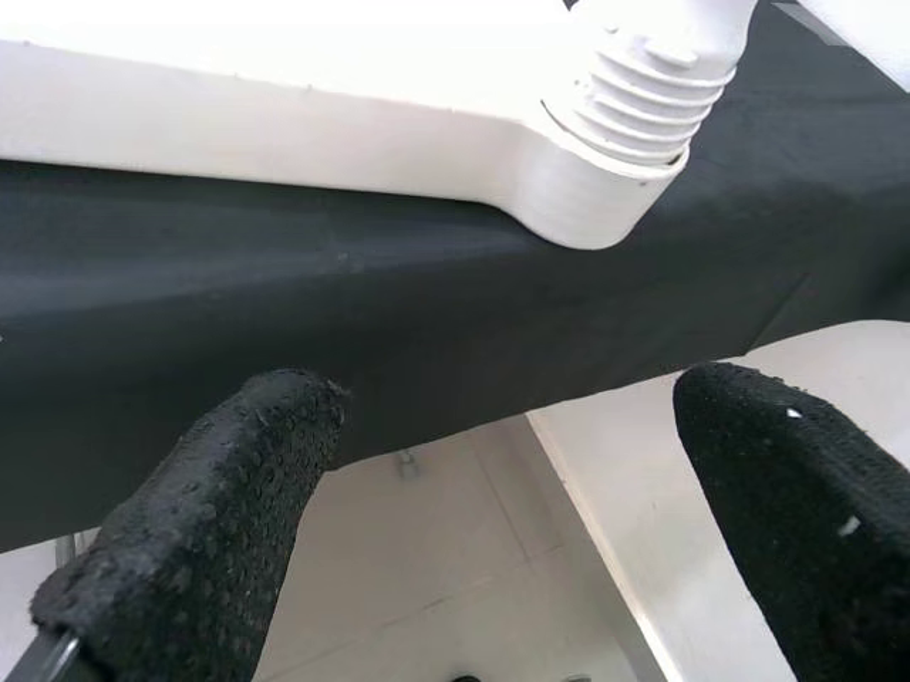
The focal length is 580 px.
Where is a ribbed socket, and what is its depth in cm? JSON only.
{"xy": [633, 108], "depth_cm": 16.5}
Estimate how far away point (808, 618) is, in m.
0.068
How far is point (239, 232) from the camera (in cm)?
17.2
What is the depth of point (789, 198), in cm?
26.7
